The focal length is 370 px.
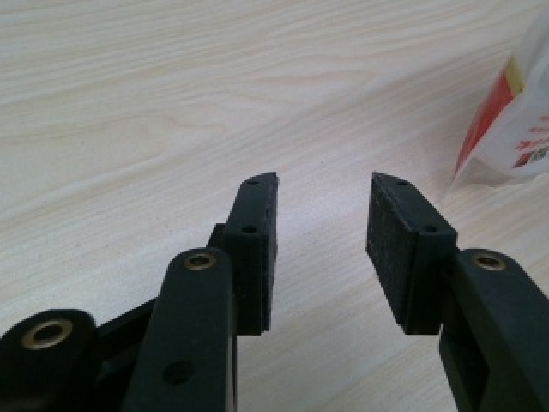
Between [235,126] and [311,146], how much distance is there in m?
0.039

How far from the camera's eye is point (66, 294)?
0.462 feet

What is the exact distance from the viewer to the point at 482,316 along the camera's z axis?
0.202ft

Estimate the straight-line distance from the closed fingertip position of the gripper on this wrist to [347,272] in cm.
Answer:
4.2

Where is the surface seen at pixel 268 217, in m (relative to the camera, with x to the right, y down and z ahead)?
(-0.001, 0.003, 0.090)

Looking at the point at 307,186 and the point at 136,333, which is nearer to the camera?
the point at 136,333

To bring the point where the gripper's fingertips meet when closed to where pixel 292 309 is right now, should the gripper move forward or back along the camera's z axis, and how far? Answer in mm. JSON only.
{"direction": "forward", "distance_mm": 27}

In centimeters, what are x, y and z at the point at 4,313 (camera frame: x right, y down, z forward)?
(-9.5, 3.8, 13.7)

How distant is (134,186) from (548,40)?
0.162m

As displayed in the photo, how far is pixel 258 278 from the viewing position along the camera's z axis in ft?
0.271

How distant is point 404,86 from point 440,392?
15.9 centimetres

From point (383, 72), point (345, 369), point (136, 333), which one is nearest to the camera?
point (136, 333)

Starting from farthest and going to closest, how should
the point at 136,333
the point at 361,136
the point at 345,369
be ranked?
the point at 361,136, the point at 345,369, the point at 136,333

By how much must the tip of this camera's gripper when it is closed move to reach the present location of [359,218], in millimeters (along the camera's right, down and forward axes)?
(20, -2, 50)

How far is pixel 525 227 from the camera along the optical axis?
0.534 feet

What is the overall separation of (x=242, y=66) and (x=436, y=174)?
0.397ft

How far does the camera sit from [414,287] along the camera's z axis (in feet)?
0.269

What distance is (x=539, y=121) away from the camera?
0.129m

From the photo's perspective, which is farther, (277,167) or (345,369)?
(277,167)

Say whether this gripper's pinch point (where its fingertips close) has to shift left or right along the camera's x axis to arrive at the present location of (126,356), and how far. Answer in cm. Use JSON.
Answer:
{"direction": "left", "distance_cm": 4.4}

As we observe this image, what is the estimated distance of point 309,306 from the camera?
14.1 centimetres

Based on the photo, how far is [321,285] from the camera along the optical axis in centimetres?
14.5

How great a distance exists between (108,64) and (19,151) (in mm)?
67

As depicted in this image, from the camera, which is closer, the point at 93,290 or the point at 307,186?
the point at 93,290

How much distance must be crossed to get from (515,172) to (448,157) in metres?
0.032

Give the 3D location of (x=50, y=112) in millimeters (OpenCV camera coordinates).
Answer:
(-108, -45, 187)

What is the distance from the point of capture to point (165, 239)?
0.154 meters
